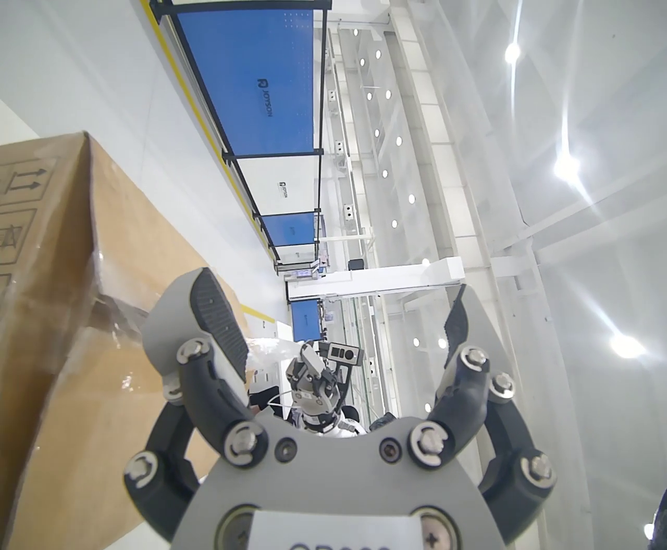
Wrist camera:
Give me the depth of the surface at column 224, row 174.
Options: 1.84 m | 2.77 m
2.77 m
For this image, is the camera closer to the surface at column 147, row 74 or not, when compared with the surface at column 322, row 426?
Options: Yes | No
No
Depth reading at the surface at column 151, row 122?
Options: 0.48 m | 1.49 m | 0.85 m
1.49 m
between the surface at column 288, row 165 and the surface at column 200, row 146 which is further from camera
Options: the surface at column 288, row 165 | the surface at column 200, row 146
the surface at column 288, row 165
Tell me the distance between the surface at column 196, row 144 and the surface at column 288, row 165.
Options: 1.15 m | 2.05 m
1.15 m
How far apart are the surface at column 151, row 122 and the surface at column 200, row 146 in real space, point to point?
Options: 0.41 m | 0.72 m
0.72 m
